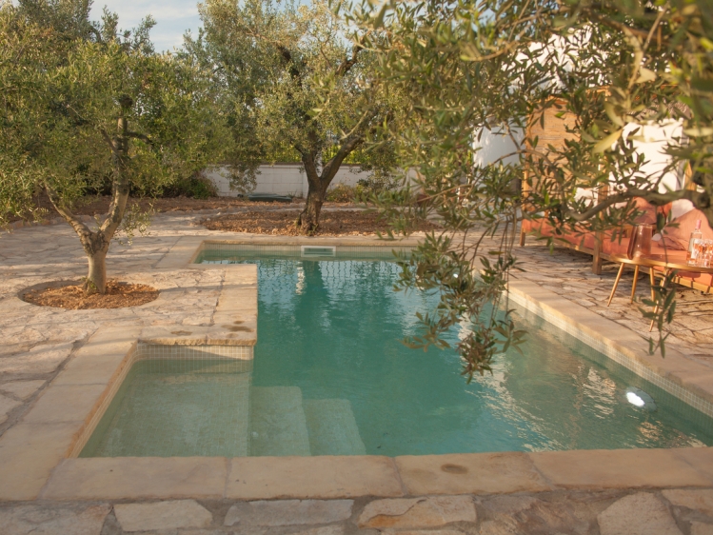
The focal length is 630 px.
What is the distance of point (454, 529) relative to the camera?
285cm

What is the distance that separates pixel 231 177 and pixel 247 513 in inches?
428

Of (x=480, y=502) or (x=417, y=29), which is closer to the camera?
(x=417, y=29)

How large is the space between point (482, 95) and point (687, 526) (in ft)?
7.26

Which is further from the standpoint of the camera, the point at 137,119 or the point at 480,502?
the point at 137,119

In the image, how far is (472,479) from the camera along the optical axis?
3291 mm

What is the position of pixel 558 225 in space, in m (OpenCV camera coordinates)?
(0.82, -0.17, 2.55)

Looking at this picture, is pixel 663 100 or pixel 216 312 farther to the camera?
pixel 216 312

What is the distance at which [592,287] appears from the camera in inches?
332

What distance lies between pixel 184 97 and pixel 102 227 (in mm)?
1882

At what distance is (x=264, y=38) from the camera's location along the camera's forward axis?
11.0 metres

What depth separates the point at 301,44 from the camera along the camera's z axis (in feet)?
35.5

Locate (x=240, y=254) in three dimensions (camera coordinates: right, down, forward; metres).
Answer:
(-2.12, -0.23, 11.50)

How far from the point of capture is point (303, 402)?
208 inches

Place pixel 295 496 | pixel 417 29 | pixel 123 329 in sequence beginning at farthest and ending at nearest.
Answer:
pixel 123 329
pixel 295 496
pixel 417 29

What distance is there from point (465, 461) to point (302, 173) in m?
17.2

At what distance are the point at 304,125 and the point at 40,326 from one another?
6.12m

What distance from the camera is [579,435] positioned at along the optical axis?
474cm

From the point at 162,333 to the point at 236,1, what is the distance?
301 inches

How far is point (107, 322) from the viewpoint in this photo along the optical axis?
20.2 ft

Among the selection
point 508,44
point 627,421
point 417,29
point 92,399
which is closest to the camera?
point 508,44

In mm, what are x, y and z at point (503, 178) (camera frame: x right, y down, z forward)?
(595, -361, 2552)

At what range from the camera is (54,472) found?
3.26 meters
